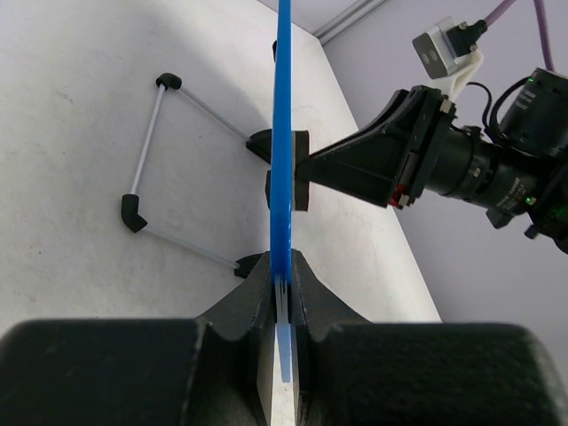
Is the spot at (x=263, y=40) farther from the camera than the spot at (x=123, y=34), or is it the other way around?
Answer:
the spot at (x=263, y=40)
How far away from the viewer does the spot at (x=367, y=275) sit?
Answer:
approximately 0.504 m
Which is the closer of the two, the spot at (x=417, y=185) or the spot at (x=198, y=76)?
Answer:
the spot at (x=417, y=185)
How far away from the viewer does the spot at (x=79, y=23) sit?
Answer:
approximately 0.248 m
